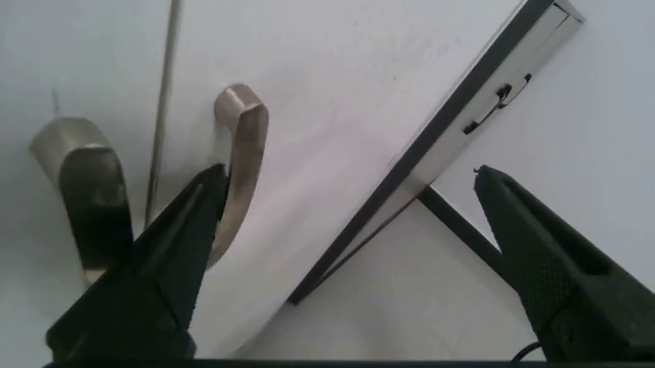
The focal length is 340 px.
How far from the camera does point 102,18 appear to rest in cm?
7.7

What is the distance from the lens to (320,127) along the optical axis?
0.692 ft

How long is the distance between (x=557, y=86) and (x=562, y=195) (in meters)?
0.373

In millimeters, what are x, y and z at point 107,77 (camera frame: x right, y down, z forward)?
(-56, -29, 86)

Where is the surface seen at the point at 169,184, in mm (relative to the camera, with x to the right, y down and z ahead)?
(-63, -1, 134)

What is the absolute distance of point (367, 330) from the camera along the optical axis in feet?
3.182

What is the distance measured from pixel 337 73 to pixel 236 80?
2.80 inches

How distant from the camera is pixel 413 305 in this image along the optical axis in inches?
42.42

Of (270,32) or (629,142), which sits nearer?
(270,32)

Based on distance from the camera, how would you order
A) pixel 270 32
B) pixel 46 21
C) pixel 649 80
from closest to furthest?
pixel 46 21, pixel 270 32, pixel 649 80

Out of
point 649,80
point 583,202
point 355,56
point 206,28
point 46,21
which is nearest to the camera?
point 46,21

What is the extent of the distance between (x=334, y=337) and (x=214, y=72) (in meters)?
0.914

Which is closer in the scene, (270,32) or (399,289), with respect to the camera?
(270,32)

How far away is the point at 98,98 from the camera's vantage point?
3.45 inches

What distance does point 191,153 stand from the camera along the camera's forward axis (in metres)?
0.131

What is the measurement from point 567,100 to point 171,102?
126.7 centimetres

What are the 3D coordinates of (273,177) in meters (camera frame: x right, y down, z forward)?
(-0.032, -0.007, 0.211)

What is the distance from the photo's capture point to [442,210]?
1367 millimetres

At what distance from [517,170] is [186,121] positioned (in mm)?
1310

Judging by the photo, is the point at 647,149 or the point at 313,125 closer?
the point at 313,125

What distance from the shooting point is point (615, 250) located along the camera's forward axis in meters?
1.076

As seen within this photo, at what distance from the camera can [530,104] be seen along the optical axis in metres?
1.102

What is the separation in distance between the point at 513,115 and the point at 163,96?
1271 mm
